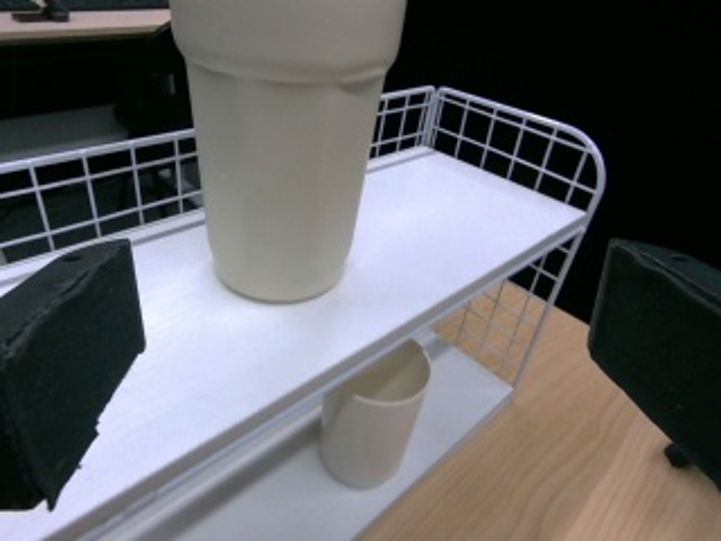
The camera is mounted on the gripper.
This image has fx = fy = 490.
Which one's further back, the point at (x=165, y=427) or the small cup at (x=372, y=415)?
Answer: small cup at (x=372, y=415)
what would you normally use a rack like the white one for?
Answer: storing or organizing items
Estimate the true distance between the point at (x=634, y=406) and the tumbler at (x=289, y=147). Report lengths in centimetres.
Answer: 46.5
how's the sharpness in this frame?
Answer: a bit soft and grainy
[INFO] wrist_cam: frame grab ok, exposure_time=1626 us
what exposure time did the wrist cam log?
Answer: The logged exposure time was 1626 us.
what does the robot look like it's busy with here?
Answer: probably picking or placing a cup
